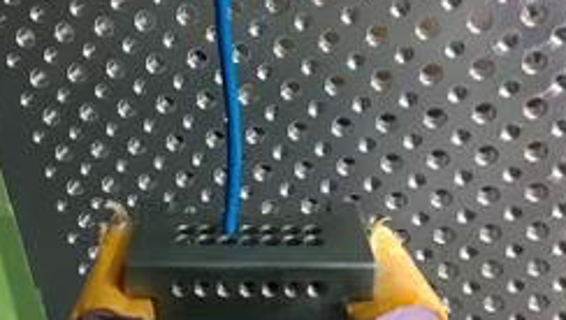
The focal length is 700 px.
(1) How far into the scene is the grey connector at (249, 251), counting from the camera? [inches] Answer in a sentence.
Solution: The depth at the grey connector at (249, 251) is 4.6 in.
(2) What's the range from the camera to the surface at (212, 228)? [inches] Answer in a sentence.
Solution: The distance from the camera to the surface at (212, 228) is 4.8 in.
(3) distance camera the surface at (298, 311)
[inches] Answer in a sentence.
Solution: Looking through the camera, the surface at (298, 311) is about 4.6 in away.
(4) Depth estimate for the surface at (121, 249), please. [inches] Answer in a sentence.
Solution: Measured from the camera, the surface at (121, 249) is 4.8 in away.
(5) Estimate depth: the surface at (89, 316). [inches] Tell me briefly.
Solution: The depth at the surface at (89, 316) is 4.4 in.
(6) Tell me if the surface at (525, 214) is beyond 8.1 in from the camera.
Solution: yes
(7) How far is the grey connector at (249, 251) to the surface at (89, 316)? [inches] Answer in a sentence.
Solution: Measured point to point, the grey connector at (249, 251) and the surface at (89, 316) are 1.1 in apart.
